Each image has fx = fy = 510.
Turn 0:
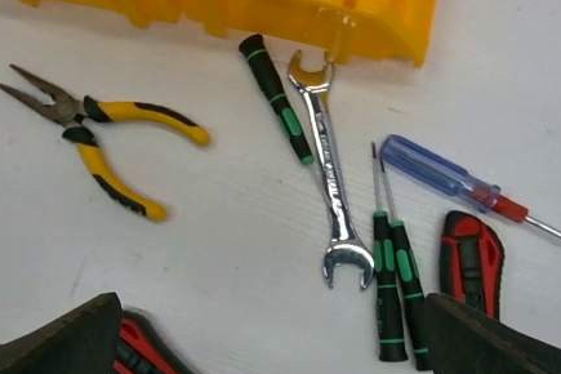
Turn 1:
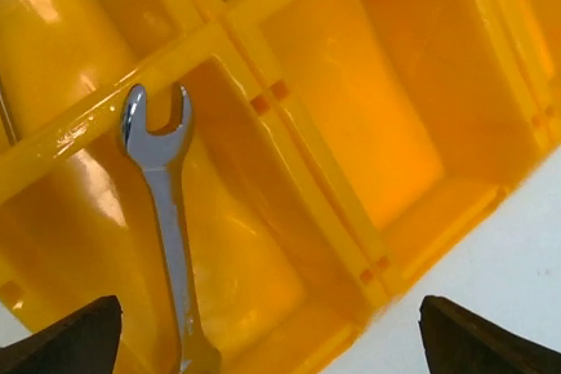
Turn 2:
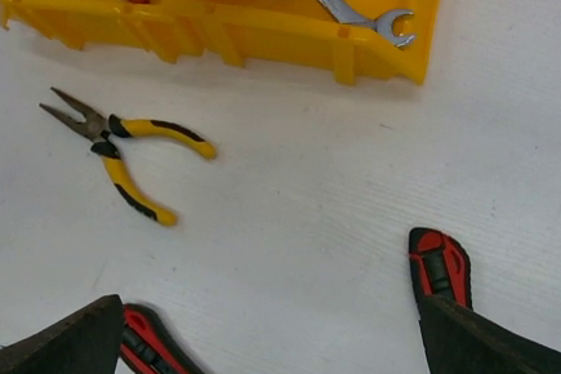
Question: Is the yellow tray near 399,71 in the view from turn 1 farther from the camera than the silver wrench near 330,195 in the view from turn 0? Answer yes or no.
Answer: No

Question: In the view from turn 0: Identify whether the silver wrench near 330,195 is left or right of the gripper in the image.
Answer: Right

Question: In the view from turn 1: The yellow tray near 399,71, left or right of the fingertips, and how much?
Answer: Right 76mm

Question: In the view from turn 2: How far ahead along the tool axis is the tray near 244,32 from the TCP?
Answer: 244mm

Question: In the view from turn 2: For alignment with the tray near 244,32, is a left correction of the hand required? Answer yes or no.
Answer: Yes

